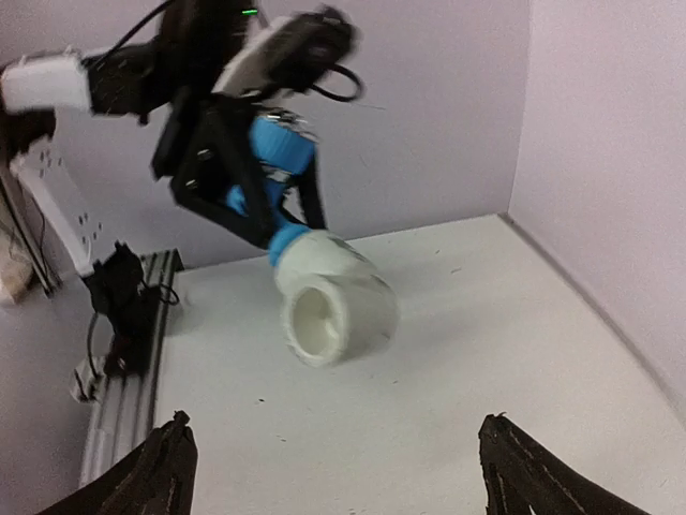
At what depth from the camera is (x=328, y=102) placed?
597 mm

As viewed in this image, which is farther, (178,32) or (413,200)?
(413,200)

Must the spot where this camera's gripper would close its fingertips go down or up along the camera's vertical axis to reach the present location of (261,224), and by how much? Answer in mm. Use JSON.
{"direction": "up", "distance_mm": 68}

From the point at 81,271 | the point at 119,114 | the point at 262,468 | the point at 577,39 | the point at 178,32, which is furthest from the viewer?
the point at 577,39

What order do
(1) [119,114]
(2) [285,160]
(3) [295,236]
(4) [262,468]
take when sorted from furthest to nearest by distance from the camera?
(4) [262,468] > (1) [119,114] > (2) [285,160] > (3) [295,236]

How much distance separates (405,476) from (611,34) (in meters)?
0.694

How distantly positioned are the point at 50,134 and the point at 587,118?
32.98 inches

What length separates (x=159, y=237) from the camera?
67.7 cm

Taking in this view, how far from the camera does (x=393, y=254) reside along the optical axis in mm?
696

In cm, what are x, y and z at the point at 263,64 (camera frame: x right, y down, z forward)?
(-4.2, -11.2, 19.2)

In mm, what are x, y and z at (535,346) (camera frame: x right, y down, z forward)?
(298, 130, 485)

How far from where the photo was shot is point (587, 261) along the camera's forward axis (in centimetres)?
58.1

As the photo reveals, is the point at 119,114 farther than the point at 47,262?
No

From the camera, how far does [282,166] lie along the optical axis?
0.197m

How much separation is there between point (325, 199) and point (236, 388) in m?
0.390

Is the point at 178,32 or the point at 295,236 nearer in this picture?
the point at 295,236

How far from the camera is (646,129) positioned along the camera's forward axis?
1.276 feet

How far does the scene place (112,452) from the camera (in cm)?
37.2

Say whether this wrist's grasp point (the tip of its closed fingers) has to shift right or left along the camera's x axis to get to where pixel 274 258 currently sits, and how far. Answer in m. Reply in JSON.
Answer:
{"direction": "left", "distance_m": 0.031}

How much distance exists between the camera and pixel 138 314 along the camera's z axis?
52.5 cm

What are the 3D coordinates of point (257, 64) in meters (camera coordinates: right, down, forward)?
(-0.047, -0.117, 0.200)

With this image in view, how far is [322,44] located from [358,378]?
1.341ft

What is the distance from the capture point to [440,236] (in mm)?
735

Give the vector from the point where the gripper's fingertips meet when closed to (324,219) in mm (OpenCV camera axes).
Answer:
(-9, -74, 120)

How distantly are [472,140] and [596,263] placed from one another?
1.132 feet

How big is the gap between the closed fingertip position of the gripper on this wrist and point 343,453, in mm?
344

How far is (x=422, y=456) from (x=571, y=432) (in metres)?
0.198
